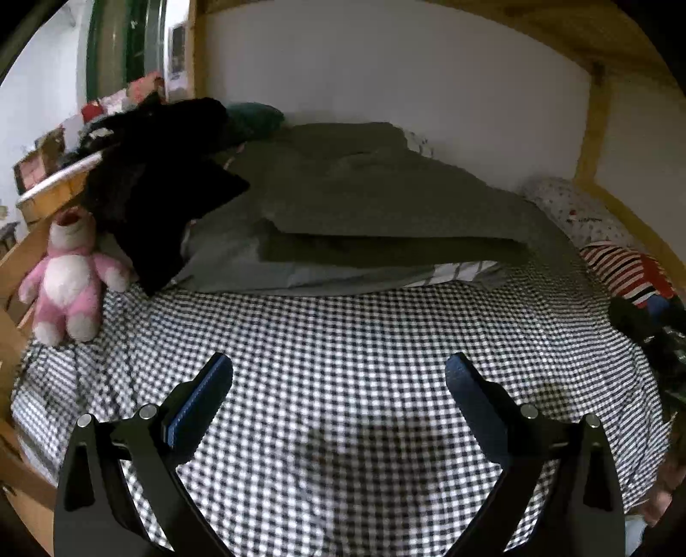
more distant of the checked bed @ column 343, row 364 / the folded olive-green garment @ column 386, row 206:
the folded olive-green garment
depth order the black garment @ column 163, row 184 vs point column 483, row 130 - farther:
point column 483, row 130
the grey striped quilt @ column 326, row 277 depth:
47.5 cm
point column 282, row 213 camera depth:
42.2 cm
